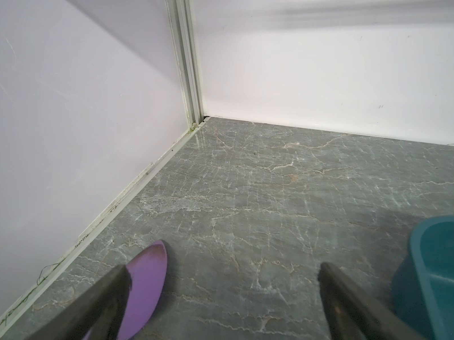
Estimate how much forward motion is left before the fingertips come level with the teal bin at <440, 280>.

Looks like 0.045 m.

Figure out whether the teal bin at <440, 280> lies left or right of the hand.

That's right.

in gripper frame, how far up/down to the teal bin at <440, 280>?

Shift 0.071 m down.

